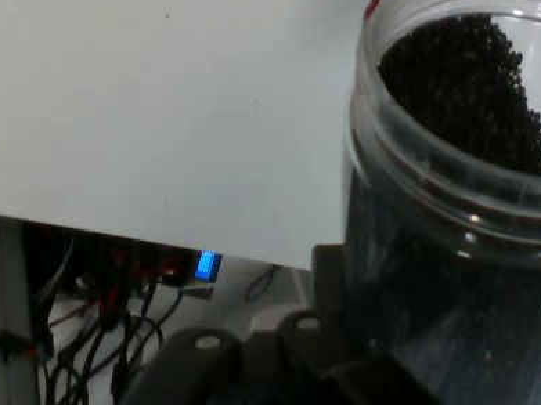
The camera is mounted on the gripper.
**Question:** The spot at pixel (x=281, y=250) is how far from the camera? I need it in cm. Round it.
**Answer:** 46cm

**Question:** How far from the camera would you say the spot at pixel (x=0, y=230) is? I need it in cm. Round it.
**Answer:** 72cm

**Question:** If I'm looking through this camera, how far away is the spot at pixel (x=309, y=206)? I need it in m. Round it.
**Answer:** 0.43m

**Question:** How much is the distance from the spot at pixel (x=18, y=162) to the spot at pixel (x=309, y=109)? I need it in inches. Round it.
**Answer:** 5in

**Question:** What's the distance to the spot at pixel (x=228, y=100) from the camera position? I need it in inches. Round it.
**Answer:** 14in

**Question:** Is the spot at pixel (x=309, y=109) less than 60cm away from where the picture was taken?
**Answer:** yes

